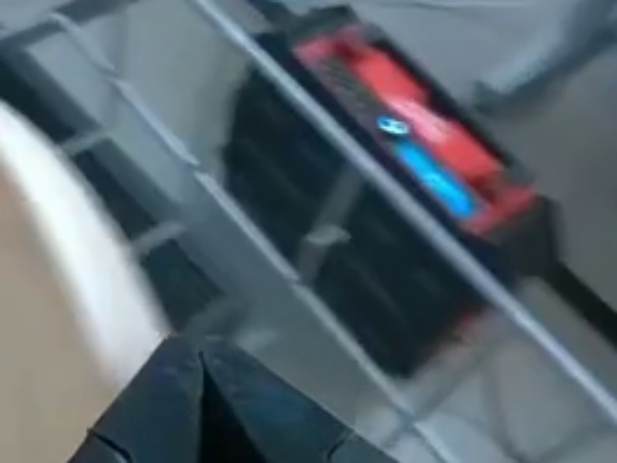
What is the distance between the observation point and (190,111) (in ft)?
5.045

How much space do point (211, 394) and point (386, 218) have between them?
107.6 cm

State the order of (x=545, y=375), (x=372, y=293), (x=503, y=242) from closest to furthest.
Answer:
(x=503, y=242)
(x=372, y=293)
(x=545, y=375)

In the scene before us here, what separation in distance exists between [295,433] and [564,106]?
1.878 metres

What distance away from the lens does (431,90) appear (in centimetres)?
119.0

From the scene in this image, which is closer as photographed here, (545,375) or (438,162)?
(438,162)

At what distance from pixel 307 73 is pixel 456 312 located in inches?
15.82

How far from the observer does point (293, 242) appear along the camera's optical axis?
4.445ft

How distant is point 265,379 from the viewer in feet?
0.298

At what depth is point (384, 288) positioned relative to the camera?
1226 millimetres

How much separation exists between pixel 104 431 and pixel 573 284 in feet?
5.199

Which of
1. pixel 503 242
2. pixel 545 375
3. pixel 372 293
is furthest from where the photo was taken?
pixel 545 375

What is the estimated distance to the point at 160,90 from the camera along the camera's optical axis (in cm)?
154.3

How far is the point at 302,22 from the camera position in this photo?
3.915 feet

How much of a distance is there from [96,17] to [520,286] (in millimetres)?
1043

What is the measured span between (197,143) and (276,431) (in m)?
1.450

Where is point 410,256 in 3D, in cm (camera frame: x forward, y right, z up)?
(115.9, 14.0, -3.6)

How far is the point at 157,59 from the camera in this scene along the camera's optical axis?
1.590 m

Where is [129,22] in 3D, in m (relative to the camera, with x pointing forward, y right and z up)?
(1.623, -0.388, 0.457)

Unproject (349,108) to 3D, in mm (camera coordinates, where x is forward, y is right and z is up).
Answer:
(1118, 53, 174)

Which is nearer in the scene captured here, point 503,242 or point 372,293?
point 503,242

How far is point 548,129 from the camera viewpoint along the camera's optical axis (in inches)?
70.48
